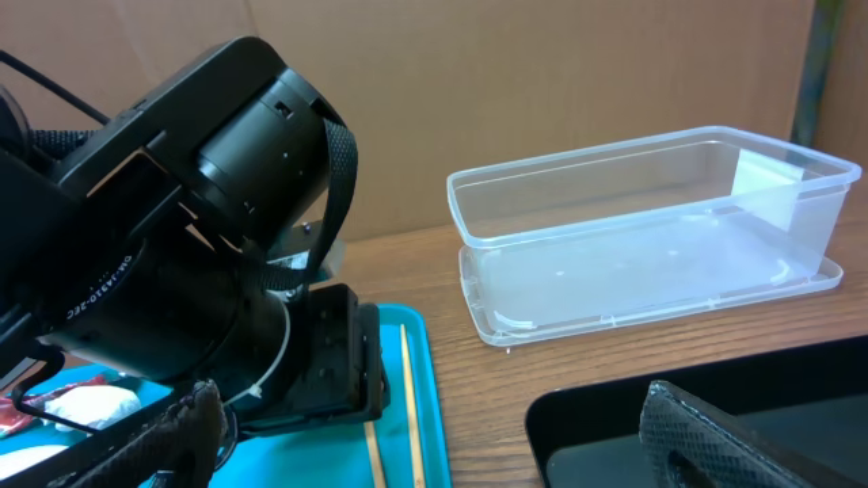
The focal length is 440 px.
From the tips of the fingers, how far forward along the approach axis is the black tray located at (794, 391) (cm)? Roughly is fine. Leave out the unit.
14
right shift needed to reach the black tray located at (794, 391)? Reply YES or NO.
YES
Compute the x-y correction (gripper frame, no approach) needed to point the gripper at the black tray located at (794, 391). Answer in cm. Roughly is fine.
23 to the right / 13 down
